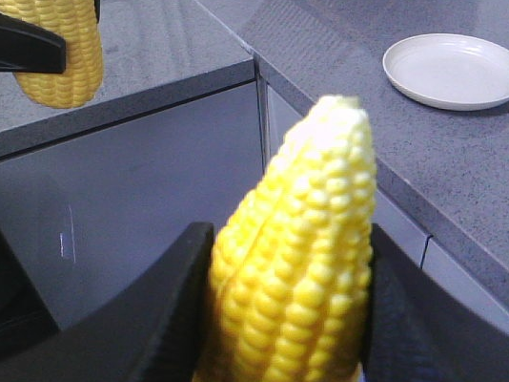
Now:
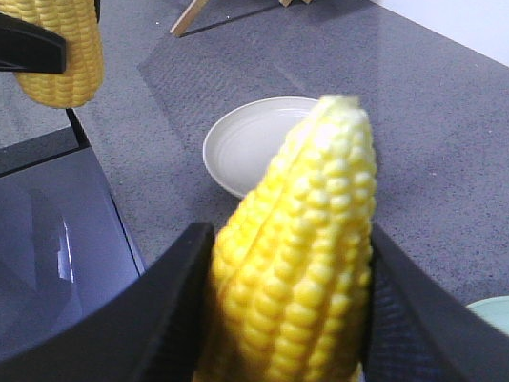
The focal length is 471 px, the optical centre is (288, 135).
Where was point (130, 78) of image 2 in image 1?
[283, 25]
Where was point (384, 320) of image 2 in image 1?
on the gripper
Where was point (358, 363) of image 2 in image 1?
on the gripper
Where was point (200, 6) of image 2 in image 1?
out of view
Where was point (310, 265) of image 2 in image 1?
moved
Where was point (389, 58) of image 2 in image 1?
[505, 10]
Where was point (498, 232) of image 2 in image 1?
out of view
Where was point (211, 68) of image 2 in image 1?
[349, 17]
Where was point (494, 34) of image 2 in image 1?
out of view
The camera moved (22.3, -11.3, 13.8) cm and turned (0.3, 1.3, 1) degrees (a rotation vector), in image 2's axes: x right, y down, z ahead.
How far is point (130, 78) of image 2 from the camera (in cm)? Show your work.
In image 1: (283, 25)
Lens distortion: small
With the camera's turn undone = (283, 25) rotated by (-0.3, -1.3, -1) degrees = (270, 28)
Shift in x = 270 - 130 = 140 px
Pixels from centre = 270 - 288 = -18 px
Depth = (focal length × move right - pixels from centre × move ahead) / shift = (471 × 22.3 - (-18) × 13.8) / 140 = (10503.3 - (-248.4)) / 140 = 10751.7 / 140 = 76.8 cm
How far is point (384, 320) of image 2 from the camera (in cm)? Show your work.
In image 1: it moves with the camera, so can't triangulate
Depth ≈ 9.1 cm
